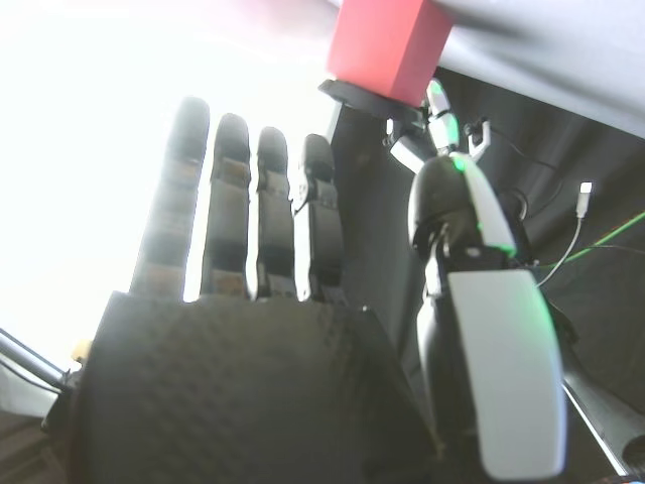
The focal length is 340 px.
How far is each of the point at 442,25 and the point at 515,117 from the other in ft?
1.910

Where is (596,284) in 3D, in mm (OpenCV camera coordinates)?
(739, 53, 923)

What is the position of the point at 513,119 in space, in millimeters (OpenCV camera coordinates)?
(475, -386, 871)

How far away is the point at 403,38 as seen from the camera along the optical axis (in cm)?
37.1

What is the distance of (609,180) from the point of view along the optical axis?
2.699 ft

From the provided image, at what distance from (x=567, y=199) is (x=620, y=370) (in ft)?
1.742

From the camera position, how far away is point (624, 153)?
2.605ft

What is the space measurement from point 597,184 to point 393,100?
736mm

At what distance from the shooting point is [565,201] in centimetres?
87.6

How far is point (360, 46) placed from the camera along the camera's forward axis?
39.8 cm

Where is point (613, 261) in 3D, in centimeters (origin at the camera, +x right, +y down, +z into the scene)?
(75.8, -1.2, 88.6)

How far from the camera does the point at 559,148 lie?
844 millimetres

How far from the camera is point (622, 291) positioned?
89.3cm

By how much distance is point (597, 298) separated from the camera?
3.055 ft

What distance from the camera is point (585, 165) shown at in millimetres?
833

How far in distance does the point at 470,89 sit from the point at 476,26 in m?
0.562
